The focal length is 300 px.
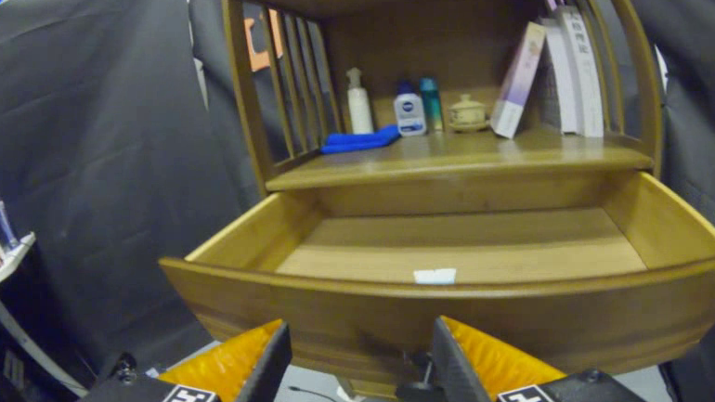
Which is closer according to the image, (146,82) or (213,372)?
(213,372)

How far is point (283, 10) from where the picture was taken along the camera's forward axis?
0.46 meters

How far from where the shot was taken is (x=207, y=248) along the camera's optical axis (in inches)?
11.74

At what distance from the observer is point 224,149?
1.21 metres

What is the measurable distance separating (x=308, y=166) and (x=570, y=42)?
0.51 metres

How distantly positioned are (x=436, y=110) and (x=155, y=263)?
1153 millimetres

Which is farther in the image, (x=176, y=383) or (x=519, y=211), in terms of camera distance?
(x=519, y=211)

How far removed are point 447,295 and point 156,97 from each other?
1.29m

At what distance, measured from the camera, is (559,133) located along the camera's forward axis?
42.3 cm

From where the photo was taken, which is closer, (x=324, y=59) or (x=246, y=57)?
(x=246, y=57)

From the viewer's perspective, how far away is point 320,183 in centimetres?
38.8

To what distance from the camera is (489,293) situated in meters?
0.13

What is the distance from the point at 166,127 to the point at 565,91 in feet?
4.21

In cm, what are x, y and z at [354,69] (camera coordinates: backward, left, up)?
(-61.4, 1.0, 34.1)

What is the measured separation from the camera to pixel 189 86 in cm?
105.6

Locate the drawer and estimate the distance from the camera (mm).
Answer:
[457, 304], 141 mm

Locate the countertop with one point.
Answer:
(457, 154)

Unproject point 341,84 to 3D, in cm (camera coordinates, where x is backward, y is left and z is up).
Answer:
(-66.4, 4.1, 32.0)

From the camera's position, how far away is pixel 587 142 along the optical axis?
1.103 ft
